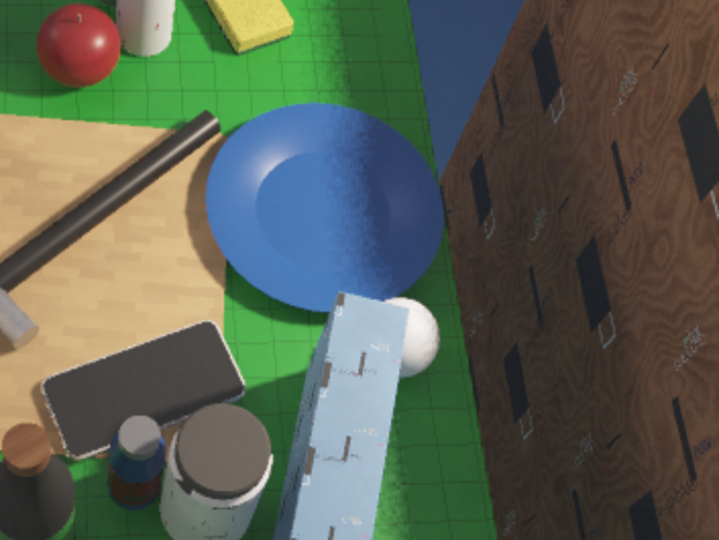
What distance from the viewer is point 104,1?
1.251 meters

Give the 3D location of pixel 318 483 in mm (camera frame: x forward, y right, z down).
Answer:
(919, -29, 149)

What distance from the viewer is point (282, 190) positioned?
1191 millimetres

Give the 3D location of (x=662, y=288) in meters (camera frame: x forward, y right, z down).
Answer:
(1.199, 0.269, 0.016)

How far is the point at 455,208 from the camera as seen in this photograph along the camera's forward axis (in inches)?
71.26

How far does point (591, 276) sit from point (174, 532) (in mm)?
546

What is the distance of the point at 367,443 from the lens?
0.940 meters

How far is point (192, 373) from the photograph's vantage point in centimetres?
108.9

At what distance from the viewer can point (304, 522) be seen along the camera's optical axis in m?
0.904

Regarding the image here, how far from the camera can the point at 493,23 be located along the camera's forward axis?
7.528ft

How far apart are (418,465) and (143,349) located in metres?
0.248

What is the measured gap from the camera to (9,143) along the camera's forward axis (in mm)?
1164
